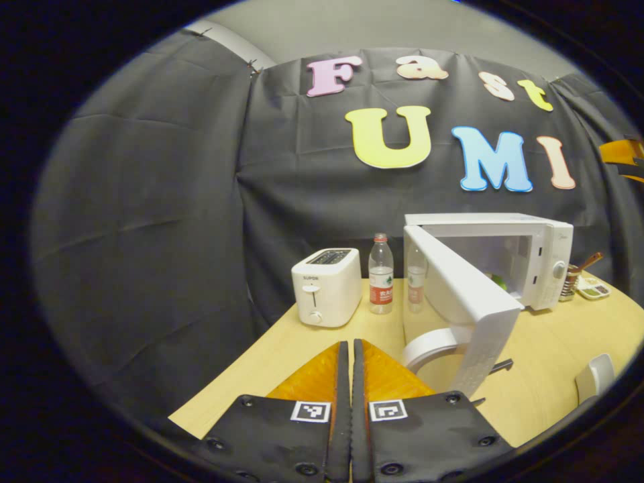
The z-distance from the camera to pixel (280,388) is 82mm.
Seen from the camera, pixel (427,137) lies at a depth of 667mm.
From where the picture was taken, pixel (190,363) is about 543mm away.
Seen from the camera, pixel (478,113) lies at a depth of 582mm.
